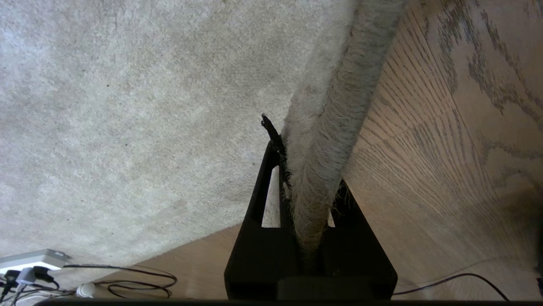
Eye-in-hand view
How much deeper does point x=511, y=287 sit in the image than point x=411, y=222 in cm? 27.6
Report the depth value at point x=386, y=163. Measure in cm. 38.5
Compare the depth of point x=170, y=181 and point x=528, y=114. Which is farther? point x=170, y=181
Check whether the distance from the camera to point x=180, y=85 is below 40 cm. Yes.
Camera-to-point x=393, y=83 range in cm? 28.7
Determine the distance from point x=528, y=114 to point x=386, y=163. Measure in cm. 16.7
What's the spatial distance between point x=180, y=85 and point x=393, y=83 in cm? 22.2
